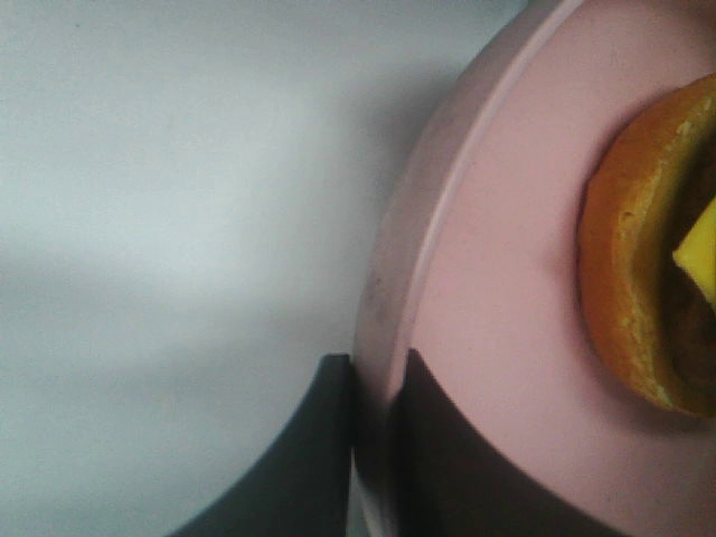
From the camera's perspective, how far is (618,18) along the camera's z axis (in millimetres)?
135

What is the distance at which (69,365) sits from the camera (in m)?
0.158

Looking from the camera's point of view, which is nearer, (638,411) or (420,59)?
(638,411)

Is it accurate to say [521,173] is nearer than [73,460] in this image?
Yes

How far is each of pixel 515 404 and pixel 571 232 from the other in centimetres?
4.9

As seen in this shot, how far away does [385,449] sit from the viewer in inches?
3.53

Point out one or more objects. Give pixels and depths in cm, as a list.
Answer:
- plate (527, 224): 14.3 cm

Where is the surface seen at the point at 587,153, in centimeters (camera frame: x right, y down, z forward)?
(6.0, -2.5, 14.8)

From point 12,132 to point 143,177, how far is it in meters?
0.033

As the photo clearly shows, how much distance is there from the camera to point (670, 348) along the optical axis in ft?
0.481

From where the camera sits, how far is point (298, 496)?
6.8cm

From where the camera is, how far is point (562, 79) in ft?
0.441

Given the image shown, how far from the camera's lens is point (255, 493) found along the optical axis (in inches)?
2.66

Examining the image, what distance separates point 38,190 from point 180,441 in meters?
0.090

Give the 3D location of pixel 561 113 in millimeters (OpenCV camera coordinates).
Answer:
(50, -33, 138)

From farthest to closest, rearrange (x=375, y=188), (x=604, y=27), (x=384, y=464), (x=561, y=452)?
(x=375, y=188) > (x=561, y=452) > (x=604, y=27) > (x=384, y=464)

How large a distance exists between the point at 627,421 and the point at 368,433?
0.105 m

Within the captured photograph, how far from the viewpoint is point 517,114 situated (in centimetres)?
13.1
